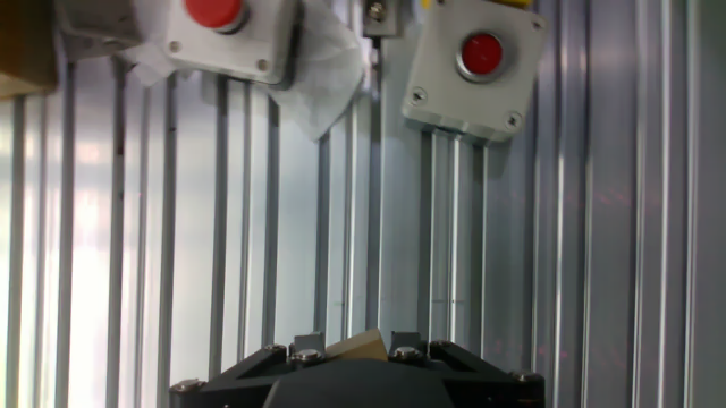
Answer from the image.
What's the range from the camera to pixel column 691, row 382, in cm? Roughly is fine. The depth is 39 cm.
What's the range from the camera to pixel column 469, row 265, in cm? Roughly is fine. The depth is 40 cm.
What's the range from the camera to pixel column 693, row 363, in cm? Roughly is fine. The depth is 39 cm.
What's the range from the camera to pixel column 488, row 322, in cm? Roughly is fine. The depth is 40 cm.
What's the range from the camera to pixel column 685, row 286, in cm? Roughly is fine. The depth is 39 cm.
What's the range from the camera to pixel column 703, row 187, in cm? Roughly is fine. The depth is 39 cm.
